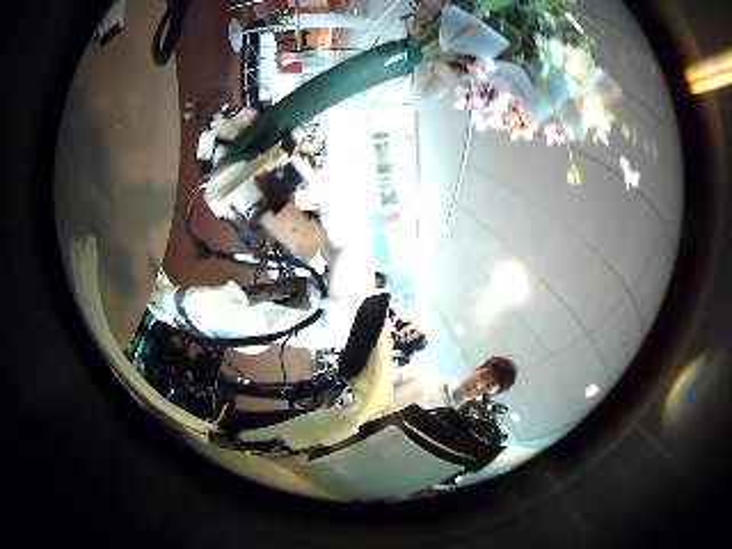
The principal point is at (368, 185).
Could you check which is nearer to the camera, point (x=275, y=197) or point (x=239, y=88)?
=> Point (x=275, y=197) is closer.
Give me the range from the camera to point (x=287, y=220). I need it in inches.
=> About 6.4 in from the camera.
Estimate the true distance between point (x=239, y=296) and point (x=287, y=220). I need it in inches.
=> The distance is about 15.4 in.
